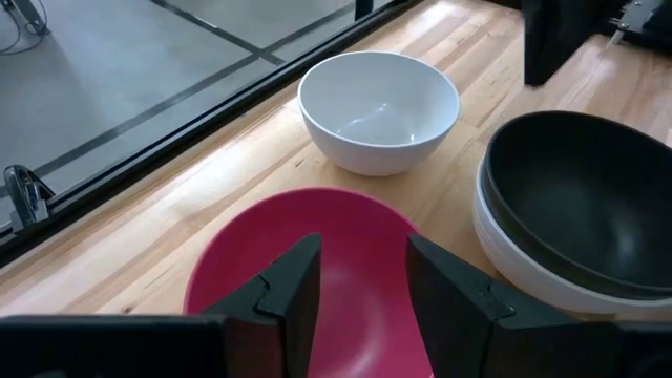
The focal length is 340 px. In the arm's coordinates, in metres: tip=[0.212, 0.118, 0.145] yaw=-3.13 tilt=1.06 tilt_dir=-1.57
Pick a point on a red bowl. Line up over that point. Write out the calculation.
Red bowl: at (368, 341)
Going straight down, the gripper lands at: (352, 376)
Offset right in the picture ~ 0.011 m
Offset up in the picture ~ 0.020 m
Picture right, in the arm's axes = (cos(yaw), sin(yaw)) = (cos(-3.13), sin(-3.13)) = (-1.000, -0.012)
Picture up, in the arm's axes = (-sin(yaw), cos(yaw)) = (0.012, -1.000)
Move = offset right * picture right + offset up * picture up = 0.011 * (-1.000, -0.012) + 0.020 * (0.012, -1.000) = (-0.011, -0.020) m
Target = tip + move = (0.212, 0.118) + (-0.011, -0.020) = (0.201, 0.098) m
Distance to move = sqrt((-0.011)**2 + (-0.020)**2) = 0.023 m
Lined up to begin with (within 0.02 m)? 0.023 >= 0.02, so no
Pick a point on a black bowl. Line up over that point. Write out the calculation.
Black bowl: at (578, 177)
Going straight down, the gripper lands at: (352, 376)
Offset right in the picture ~ 0.191 m
Offset up in the picture ~ 0.135 m
Picture right, in the arm's axes = (cos(yaw), sin(yaw)) = (cos(-3.13), sin(-3.13)) = (-1.000, -0.012)
Picture up, in the arm's axes = (-sin(yaw), cos(yaw)) = (0.012, -1.000)
Move = offset right * picture right + offset up * picture up = 0.191 * (-1.000, -0.012) + 0.135 * (0.012, -1.000) = (-0.189, -0.137) m
Target = tip + move = (0.212, 0.118) + (-0.189, -0.137) = (0.023, -0.019) m
Distance to move = sqrt((-0.189)**2 + (-0.137)**2) = 0.233 m
Lined up to begin with (within 0.02 m)? 0.233 >= 0.02, so no
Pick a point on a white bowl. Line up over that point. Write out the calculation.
White bowl: at (379, 100)
Going straight down, the gripper lands at: (352, 376)
Offset right in the picture ~ 0.038 m
Offset up in the picture ~ 0.276 m
Picture right, in the arm's axes = (cos(yaw), sin(yaw)) = (cos(-3.13), sin(-3.13)) = (-1.000, -0.012)
Picture up, in the arm's axes = (-sin(yaw), cos(yaw)) = (0.012, -1.000)
Move = offset right * picture right + offset up * picture up = 0.038 * (-1.000, -0.012) + 0.276 * (0.012, -1.000) = (-0.035, -0.276) m
Target = tip + move = (0.212, 0.118) + (-0.035, -0.276) = (0.177, -0.158) m
Distance to move = sqrt((-0.035)**2 + (-0.276)**2) = 0.278 m
Lined up to begin with (within 0.02 m)? 0.278 >= 0.02, so no
